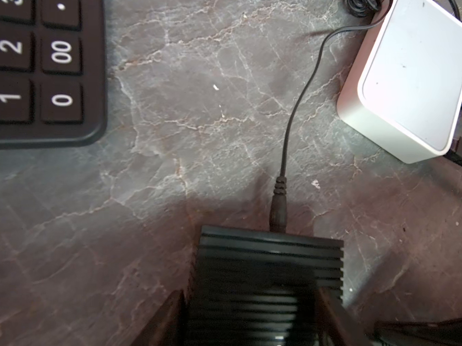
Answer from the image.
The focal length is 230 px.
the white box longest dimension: 4.2 inches.
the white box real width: 2.9 inches.
